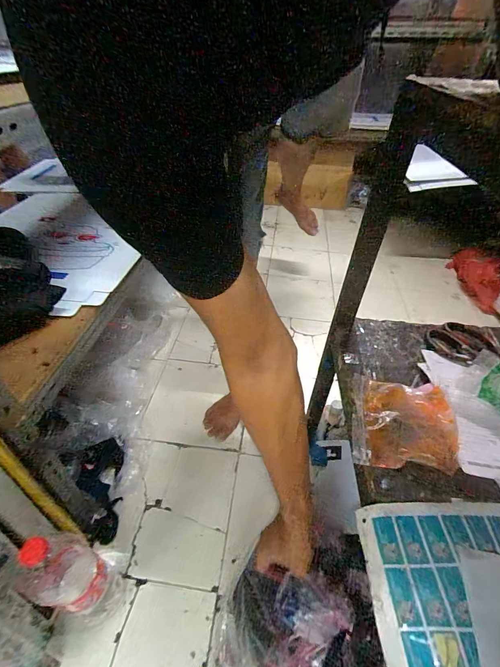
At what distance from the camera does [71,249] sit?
835mm

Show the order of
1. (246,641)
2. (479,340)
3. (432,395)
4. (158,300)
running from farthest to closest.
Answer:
(158,300) → (479,340) → (246,641) → (432,395)

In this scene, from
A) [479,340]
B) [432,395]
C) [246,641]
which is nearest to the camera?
[432,395]

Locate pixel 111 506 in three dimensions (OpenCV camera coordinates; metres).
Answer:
(-0.317, 0.397, 0.734)

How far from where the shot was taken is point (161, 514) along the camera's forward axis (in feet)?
2.452

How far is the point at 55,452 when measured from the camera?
0.705 m

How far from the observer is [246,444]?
0.871 meters

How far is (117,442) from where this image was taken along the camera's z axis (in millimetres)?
826

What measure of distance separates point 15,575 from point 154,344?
72.8 cm

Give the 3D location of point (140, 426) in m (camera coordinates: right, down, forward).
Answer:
(-0.299, 0.257, 0.879)

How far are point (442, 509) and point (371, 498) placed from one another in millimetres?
68

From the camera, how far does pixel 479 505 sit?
32.9cm

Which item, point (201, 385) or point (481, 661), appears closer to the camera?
point (481, 661)

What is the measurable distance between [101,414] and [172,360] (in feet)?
1.035

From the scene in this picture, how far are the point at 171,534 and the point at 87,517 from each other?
18.5cm

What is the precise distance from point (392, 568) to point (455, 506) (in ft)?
0.319

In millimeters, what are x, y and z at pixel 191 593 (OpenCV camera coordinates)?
(-116, 513, 632)

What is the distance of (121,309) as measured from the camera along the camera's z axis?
114.3cm

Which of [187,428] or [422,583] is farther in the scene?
[187,428]

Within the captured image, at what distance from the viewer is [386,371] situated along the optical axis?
1.597 ft

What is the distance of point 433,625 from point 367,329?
1.252ft

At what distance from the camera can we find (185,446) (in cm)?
87.5

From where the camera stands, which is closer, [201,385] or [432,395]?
[432,395]
